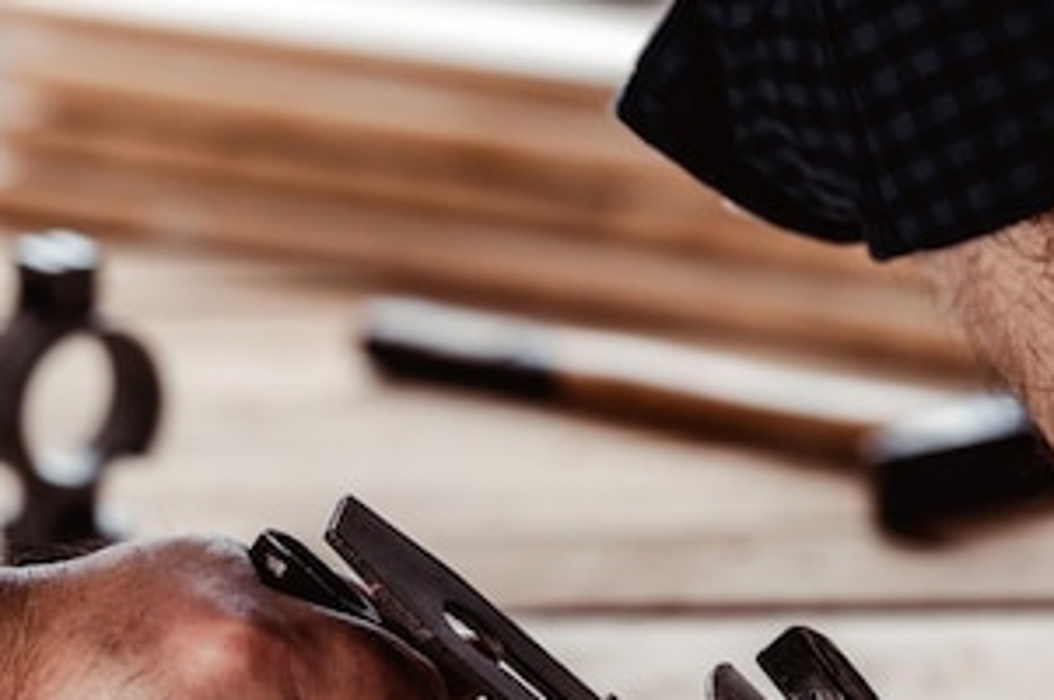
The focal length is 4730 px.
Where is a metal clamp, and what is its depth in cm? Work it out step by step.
Location: (12, 379)
Edges: (61, 232), (61, 554)
Size in pixels = 554 - 232 = 322 px
Actual size ≈ 10.2 cm
Distance = focal length · actual size / size in pixels = 4730 · 10.2 / 322 = 149.8 cm
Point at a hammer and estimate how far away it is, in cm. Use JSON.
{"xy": [740, 404], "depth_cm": 171.7}
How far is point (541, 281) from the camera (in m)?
1.91
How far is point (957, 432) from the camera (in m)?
1.62
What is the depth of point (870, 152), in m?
1.16
